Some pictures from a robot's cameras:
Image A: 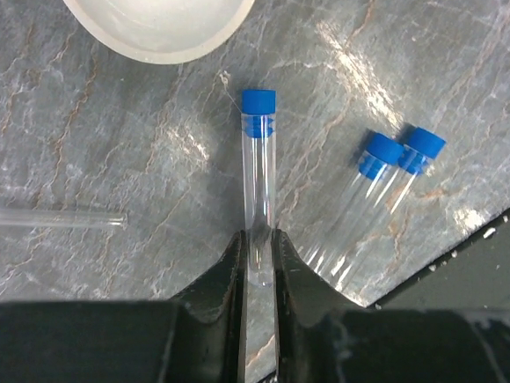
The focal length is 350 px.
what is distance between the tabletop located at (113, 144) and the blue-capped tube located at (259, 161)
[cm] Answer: approx 6.0 centimeters
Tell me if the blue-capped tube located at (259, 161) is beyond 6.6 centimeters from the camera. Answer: Yes.
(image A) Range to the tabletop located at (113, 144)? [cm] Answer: Around 14.2 centimeters.
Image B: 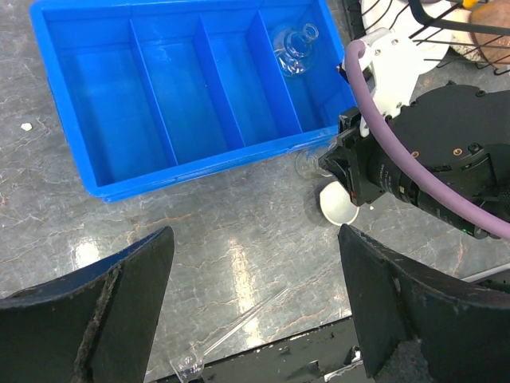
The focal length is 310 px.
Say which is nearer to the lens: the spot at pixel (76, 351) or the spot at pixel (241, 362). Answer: Pretty sure it's the spot at pixel (76, 351).
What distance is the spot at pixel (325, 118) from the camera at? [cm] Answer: Looks like 47.7 centimeters.
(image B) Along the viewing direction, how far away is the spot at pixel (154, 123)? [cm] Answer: About 39.4 centimeters from the camera.
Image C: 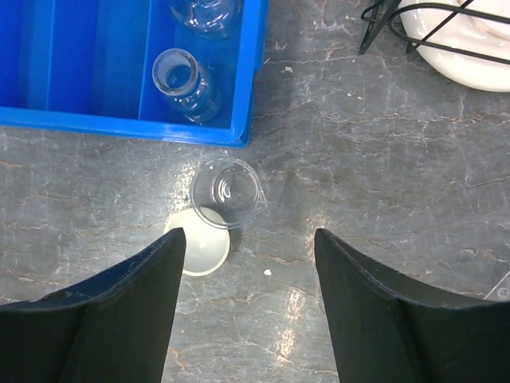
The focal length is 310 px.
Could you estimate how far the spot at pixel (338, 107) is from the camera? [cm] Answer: 30.4 centimeters, roughly.
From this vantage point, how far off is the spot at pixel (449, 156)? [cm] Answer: Estimated at 29.7 centimeters.
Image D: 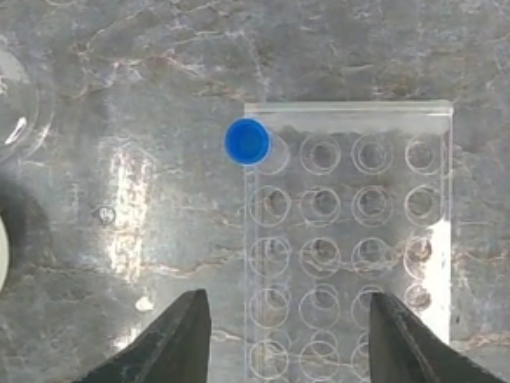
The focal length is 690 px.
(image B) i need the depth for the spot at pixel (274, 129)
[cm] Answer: 45.3 centimeters, roughly.
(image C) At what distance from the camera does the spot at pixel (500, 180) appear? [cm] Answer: Approximately 29.4 centimeters.
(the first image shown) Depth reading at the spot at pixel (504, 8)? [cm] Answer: Close to 12.4 centimeters.
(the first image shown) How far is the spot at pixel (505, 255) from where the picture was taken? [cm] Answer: Maybe 15.6 centimeters.
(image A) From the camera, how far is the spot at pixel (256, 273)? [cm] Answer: It's 15.7 centimeters away.
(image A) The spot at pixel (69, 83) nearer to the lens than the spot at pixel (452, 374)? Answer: No.
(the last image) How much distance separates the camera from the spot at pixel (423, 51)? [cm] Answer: Depth: 27.2 centimeters.
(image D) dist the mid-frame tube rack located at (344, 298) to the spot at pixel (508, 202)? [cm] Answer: My estimate is 7.7 centimeters.
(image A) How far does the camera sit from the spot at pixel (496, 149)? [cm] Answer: Its depth is about 14.1 centimeters.
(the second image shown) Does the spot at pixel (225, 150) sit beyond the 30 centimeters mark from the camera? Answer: Yes.
